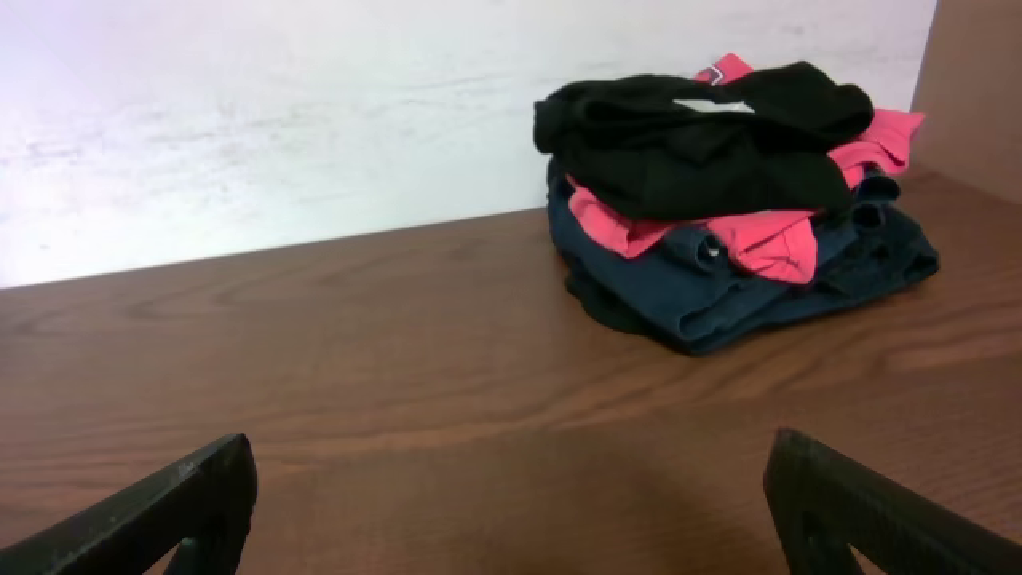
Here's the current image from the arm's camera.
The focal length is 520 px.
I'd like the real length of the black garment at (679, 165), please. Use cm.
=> 21.6 centimeters
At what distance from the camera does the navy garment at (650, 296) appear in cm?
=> 35.4 centimeters
